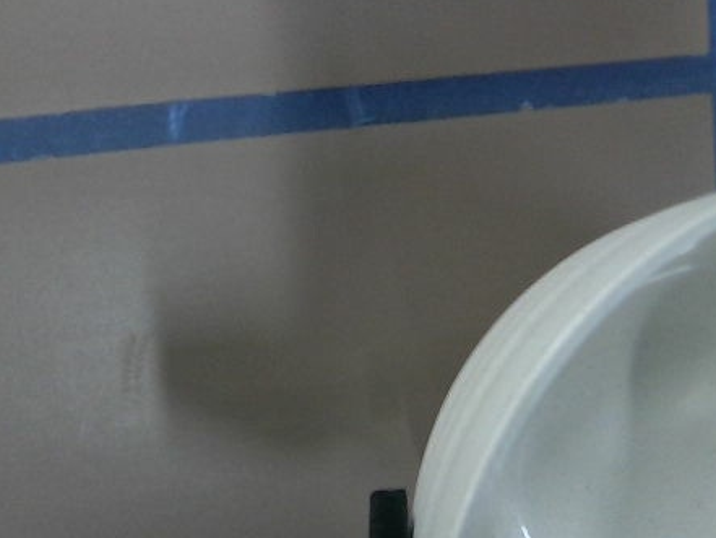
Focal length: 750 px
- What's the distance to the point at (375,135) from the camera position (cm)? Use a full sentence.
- The z-distance from the camera to the point at (375,135) is 18.3cm.
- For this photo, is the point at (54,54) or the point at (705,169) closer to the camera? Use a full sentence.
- Between the point at (54,54) and the point at (705,169), the one closer to the camera is the point at (54,54).
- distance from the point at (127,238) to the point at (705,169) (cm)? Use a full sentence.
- As the crow flies, the point at (127,238) to the point at (705,169) is 14.8cm.
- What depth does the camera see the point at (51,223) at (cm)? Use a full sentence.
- In this image, the depth of the point at (51,223) is roughly 17.5cm.
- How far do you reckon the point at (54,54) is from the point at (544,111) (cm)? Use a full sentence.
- From the point at (54,54) to the point at (544,111) it is 11.7cm.
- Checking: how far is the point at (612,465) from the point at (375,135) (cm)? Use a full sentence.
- The distance separating the point at (612,465) and the point at (375,135) is roughly 10.5cm.
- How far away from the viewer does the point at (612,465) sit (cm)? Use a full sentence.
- Looking through the camera, the point at (612,465) is about 19.7cm away.
